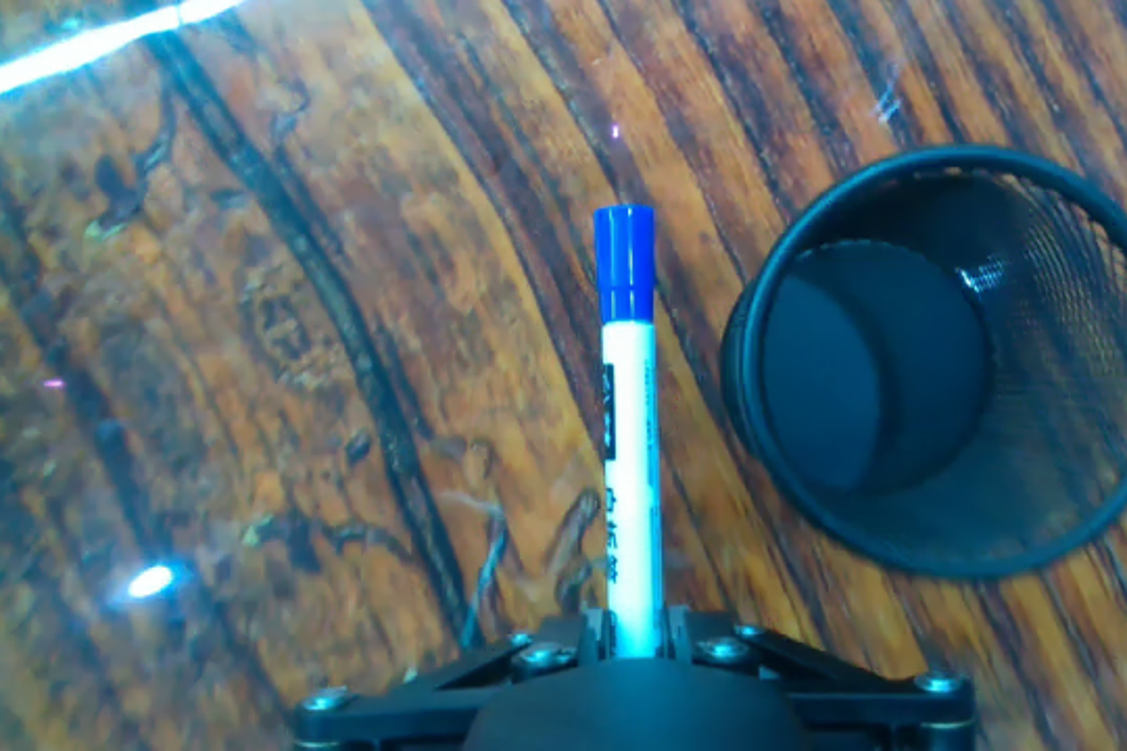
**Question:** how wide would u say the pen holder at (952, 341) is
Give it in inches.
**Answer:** Roughly 3.5 inches.

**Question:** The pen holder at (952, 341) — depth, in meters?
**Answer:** Roughly 0.284 meters.

